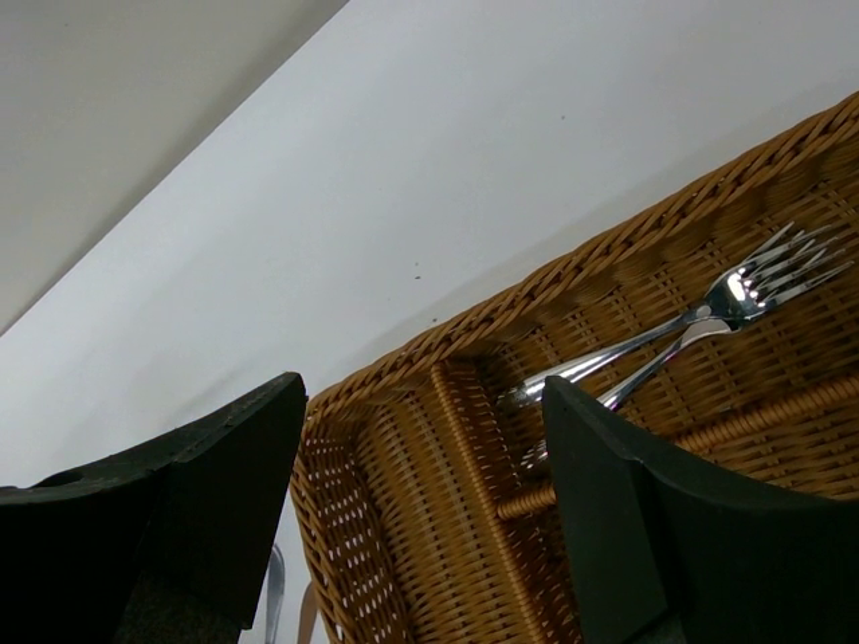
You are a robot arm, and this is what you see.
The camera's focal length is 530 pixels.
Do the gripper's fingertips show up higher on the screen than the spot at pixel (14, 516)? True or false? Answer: true
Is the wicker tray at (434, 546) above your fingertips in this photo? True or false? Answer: false
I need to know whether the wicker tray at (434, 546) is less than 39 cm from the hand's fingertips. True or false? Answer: true
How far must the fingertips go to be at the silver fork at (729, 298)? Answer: 19.4 cm
